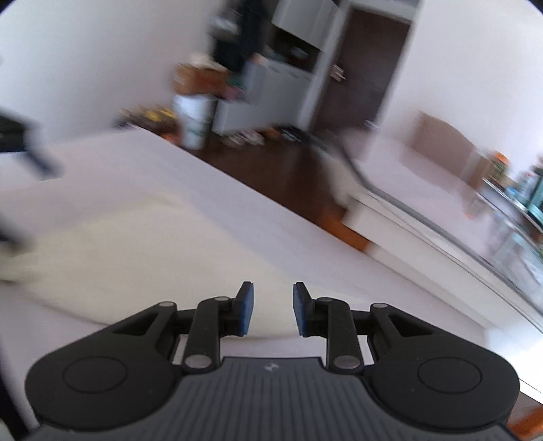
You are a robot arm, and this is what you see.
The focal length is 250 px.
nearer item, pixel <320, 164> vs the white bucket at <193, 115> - the white bucket at <193, 115>
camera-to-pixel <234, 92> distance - 2.01 metres
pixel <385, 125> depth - 1.49 metres
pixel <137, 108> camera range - 1.61 metres
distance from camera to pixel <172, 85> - 1.74 metres
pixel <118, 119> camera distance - 1.48 metres
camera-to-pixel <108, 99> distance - 1.36 metres
